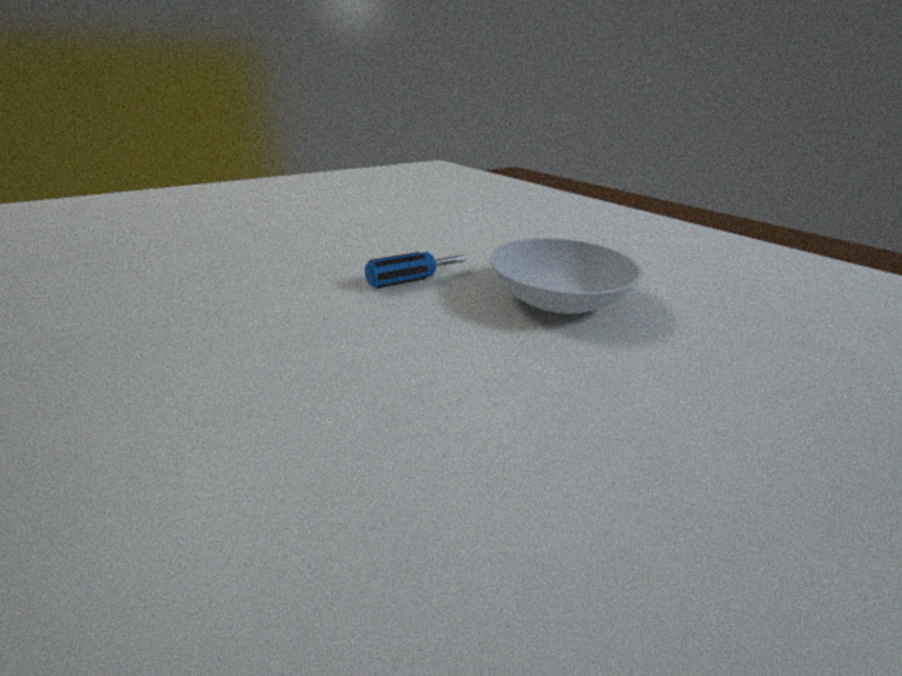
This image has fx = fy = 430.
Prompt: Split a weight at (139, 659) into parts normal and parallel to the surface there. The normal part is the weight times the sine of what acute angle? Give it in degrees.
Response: 90°.

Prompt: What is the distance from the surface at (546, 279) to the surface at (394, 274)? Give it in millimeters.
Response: 135 millimetres.

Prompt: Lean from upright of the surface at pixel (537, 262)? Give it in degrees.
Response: 44°.

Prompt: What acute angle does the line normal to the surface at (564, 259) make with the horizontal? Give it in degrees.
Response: 40°.

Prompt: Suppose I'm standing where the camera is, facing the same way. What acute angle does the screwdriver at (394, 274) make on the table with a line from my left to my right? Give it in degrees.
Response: 28°.

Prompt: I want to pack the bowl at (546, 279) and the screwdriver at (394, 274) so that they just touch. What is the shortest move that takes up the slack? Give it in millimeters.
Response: 39 millimetres.

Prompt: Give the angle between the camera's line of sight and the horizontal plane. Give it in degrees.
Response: 31°.

